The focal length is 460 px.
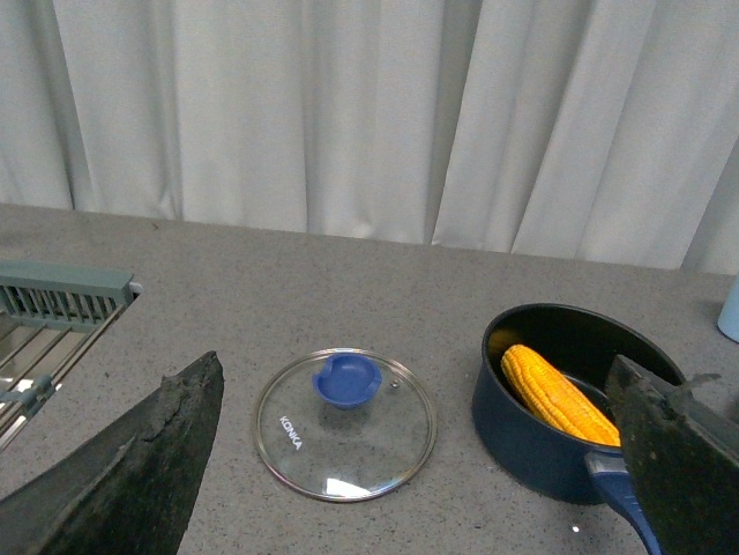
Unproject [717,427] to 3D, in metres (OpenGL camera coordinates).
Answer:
(0.057, -0.023, -0.075)

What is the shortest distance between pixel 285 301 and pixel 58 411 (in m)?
0.262

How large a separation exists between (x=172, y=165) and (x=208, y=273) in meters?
0.209

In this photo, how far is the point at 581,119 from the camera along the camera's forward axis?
23.17 inches

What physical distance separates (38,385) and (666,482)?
559mm

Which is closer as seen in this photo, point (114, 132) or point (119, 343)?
point (119, 343)

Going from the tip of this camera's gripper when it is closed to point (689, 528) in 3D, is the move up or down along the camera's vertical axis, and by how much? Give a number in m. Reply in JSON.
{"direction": "down", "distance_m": 0.023}

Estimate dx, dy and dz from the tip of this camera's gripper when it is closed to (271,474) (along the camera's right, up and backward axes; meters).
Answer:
(-0.090, -0.139, -0.278)

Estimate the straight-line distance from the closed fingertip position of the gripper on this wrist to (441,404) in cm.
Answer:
37.4

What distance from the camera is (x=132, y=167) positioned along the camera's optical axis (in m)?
0.707

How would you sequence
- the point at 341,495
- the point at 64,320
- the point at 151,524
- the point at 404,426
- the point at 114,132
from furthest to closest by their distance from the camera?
the point at 114,132 > the point at 64,320 > the point at 404,426 > the point at 341,495 > the point at 151,524

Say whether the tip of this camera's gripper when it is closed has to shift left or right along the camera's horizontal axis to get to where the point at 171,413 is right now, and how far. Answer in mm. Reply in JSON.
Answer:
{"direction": "left", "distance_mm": 43}

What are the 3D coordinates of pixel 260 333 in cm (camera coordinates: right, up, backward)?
(-12.5, -5.6, -53.1)

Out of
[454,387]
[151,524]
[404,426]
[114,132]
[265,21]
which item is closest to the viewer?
[151,524]

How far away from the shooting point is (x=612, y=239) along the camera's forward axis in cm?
69.8

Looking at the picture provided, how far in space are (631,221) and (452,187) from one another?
0.274 metres

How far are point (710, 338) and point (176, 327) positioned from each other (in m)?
0.660

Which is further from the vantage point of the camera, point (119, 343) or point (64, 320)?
point (64, 320)

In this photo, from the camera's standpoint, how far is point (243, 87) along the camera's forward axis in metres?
0.623

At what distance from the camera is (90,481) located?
0.063 metres

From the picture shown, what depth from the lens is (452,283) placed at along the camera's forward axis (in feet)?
2.104

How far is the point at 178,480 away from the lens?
3.14 inches

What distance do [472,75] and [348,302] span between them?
32.3 centimetres

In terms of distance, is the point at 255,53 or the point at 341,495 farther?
the point at 255,53

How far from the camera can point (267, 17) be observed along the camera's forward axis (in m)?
0.573

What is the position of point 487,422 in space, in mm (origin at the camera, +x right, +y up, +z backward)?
(103, -119, -397)

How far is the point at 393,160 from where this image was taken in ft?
2.145
